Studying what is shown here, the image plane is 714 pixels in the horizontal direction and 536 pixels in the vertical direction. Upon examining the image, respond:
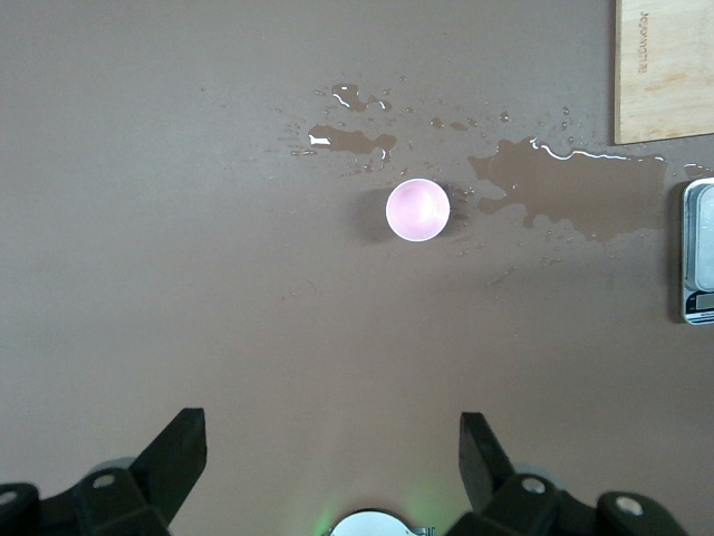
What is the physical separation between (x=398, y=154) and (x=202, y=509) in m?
0.68

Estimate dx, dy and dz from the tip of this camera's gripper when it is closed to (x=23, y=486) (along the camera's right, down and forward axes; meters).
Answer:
(-0.068, -0.013, -0.064)

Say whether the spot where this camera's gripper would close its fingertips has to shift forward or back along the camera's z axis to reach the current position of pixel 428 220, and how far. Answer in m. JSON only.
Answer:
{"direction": "forward", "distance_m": 0.418}

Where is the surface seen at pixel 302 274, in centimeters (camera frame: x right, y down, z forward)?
(-8.5, 0.2, 64.1)

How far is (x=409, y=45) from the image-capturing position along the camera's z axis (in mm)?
564

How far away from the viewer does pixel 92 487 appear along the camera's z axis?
0.10m

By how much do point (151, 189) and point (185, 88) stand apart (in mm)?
150

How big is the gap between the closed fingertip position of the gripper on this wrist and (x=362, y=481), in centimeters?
61.9

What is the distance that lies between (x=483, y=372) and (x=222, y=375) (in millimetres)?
408

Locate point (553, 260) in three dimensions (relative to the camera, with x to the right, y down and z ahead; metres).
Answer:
(0.277, -0.017, 0.618)

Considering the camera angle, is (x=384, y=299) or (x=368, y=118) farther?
(x=384, y=299)

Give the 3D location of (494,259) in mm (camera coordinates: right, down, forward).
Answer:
(193, -19, 622)

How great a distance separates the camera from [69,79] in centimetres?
59.3

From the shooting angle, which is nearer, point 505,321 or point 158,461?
point 158,461

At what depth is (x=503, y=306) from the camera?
63.7 cm

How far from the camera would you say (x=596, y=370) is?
65.1 centimetres

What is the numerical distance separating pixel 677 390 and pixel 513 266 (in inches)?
12.74

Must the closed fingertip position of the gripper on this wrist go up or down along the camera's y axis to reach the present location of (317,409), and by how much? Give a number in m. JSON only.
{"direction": "down", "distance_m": 0.155}

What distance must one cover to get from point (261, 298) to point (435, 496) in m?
0.43

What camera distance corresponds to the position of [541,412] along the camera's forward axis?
0.67m

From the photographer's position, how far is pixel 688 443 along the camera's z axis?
2.198ft

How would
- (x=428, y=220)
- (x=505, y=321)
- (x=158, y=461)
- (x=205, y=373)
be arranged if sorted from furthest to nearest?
(x=205, y=373) > (x=505, y=321) > (x=428, y=220) > (x=158, y=461)

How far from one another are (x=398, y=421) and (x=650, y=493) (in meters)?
0.42

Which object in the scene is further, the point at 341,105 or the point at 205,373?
the point at 205,373

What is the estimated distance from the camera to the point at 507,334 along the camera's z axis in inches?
25.43

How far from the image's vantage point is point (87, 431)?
71.8 centimetres

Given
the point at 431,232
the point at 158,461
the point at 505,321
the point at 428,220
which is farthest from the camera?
the point at 505,321
